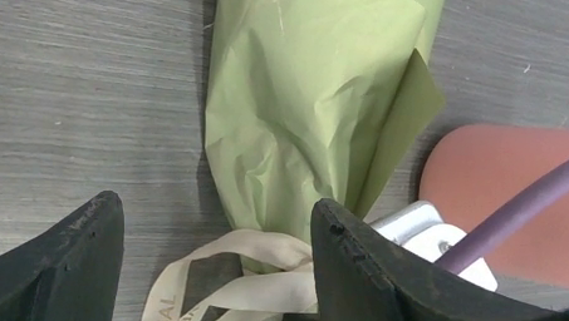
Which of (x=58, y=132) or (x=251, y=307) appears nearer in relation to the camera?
(x=58, y=132)

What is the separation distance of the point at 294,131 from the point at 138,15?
122 millimetres

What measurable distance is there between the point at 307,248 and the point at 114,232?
0.764 feet

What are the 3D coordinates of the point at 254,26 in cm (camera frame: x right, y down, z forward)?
(-1.9, -8.1, 32.6)

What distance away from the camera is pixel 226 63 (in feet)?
1.12

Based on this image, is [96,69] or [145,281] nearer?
[96,69]

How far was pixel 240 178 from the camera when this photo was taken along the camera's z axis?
1.165 ft

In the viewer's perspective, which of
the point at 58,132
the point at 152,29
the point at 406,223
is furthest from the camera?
the point at 152,29

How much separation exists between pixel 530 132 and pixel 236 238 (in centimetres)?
24.8

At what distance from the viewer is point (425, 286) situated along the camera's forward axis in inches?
3.29

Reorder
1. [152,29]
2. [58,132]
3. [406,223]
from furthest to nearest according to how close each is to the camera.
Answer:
[152,29], [58,132], [406,223]

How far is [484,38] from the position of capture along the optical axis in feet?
1.70

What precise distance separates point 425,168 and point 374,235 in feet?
1.21

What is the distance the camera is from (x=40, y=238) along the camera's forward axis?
103 millimetres

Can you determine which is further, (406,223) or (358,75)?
(358,75)

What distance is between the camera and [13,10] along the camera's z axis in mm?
290

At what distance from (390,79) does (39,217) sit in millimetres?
232

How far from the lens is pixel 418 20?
1.145ft

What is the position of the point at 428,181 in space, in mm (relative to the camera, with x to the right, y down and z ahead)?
(116, 16, 460)

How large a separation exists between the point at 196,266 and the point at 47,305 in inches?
11.42

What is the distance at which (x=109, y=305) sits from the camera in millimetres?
125

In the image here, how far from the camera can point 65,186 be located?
0.31m

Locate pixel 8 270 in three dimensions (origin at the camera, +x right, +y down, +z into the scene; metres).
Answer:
(-0.046, 0.018, 0.086)
